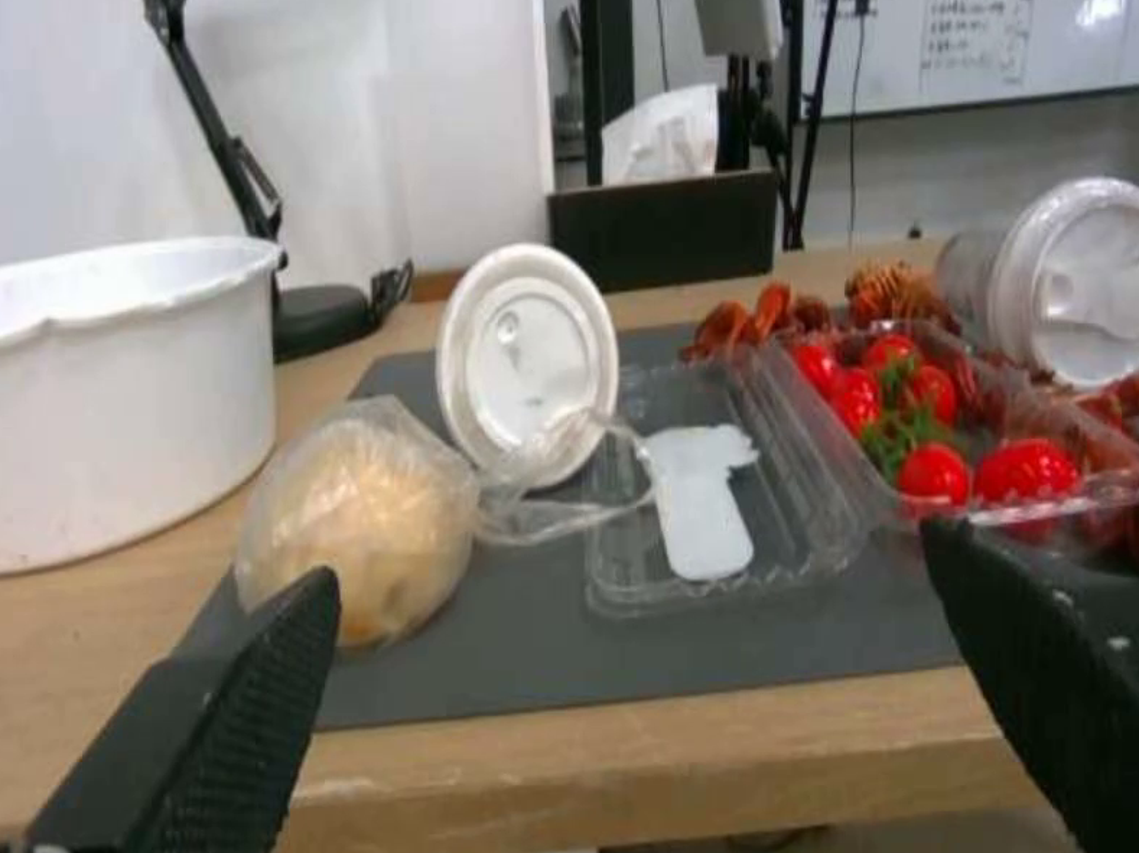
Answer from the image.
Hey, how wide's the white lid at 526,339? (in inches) 3.4 inches
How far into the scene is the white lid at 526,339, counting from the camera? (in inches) 13.3 inches
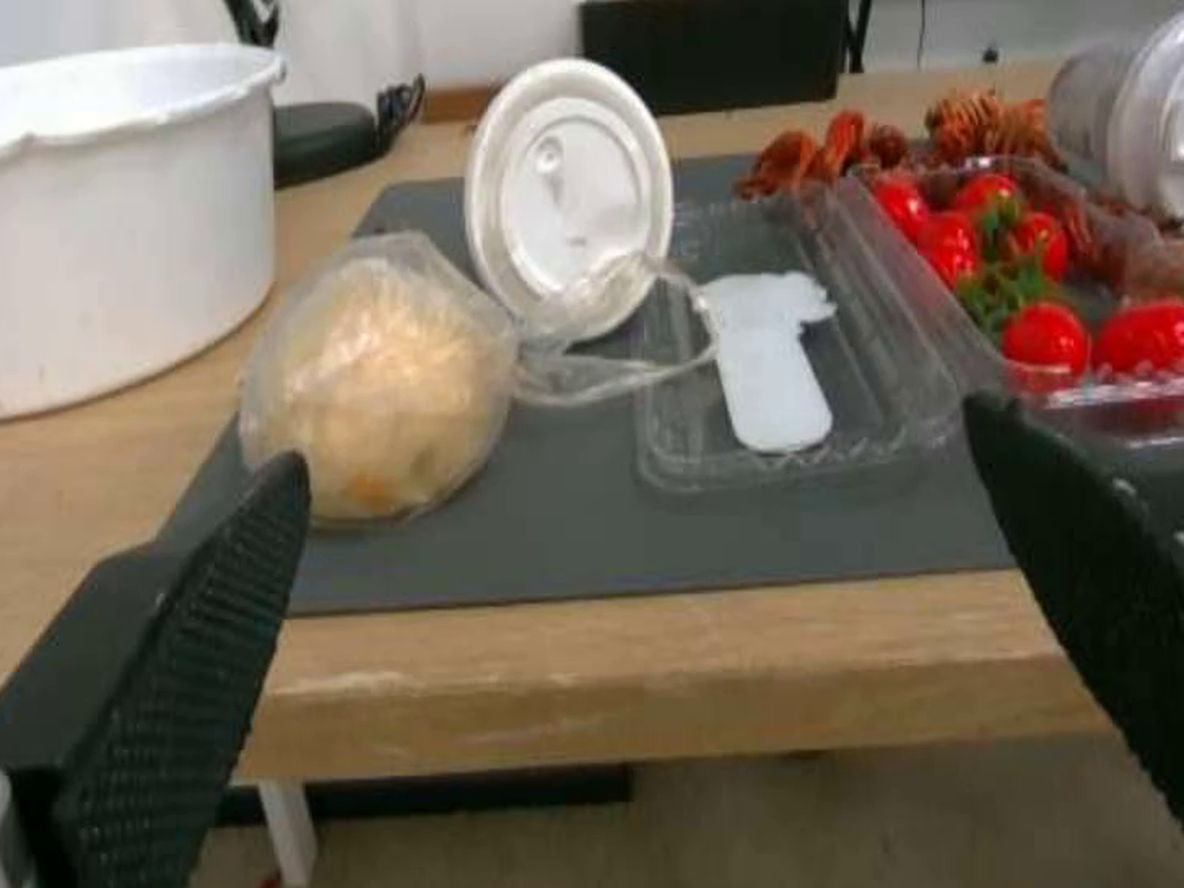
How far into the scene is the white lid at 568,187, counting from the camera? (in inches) 13.0 inches
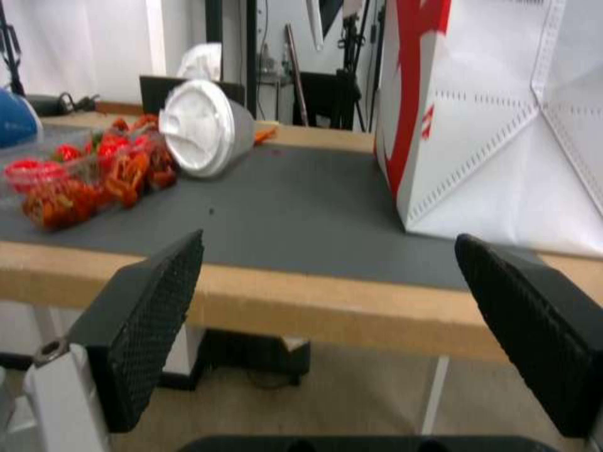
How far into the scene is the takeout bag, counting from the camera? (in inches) 10.2 inches
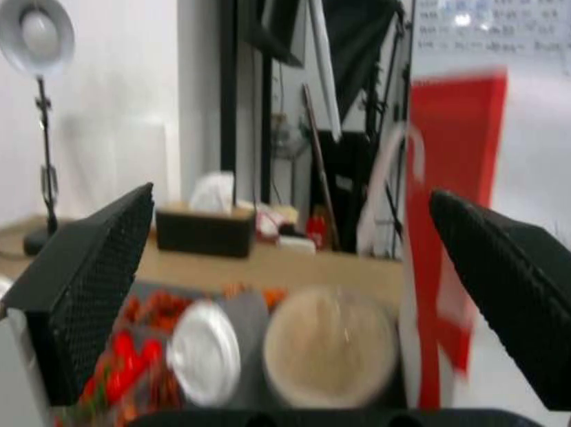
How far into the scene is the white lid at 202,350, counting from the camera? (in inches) 15.5 inches
